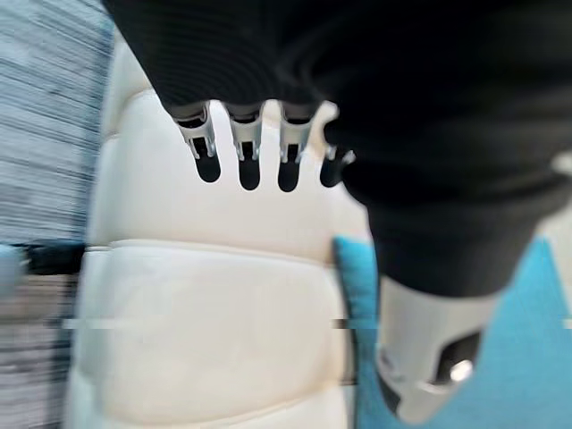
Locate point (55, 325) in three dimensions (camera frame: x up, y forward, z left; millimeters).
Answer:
(-176, 529, 442)

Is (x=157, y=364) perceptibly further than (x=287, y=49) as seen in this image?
Yes

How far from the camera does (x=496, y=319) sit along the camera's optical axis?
465 millimetres

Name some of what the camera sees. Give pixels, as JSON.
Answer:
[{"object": "blue cushion", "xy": [536, 358]}]

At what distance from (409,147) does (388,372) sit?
0.198ft

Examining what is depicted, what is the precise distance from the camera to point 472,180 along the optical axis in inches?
1.96

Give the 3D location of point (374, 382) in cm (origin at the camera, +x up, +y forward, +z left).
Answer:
(-24.0, 45.1, -13.2)

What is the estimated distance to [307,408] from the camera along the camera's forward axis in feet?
1.26

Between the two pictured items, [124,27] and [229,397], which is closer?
[124,27]

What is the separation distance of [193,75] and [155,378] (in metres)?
0.30

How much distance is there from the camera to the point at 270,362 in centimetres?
34.9

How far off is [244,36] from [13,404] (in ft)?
2.32

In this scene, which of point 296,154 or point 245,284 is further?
point 245,284

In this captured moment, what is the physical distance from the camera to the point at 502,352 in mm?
452

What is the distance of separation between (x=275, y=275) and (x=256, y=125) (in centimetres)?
25.3

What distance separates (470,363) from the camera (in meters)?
0.07

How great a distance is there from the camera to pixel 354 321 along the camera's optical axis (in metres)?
0.47

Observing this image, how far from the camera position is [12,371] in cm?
48.1
